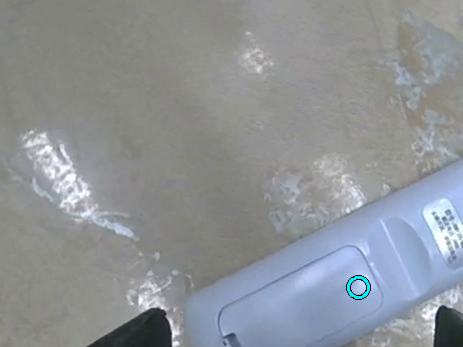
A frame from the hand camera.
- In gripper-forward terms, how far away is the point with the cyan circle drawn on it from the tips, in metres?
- ~0.042 meters
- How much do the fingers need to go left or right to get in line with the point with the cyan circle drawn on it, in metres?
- 0.021 meters to the right
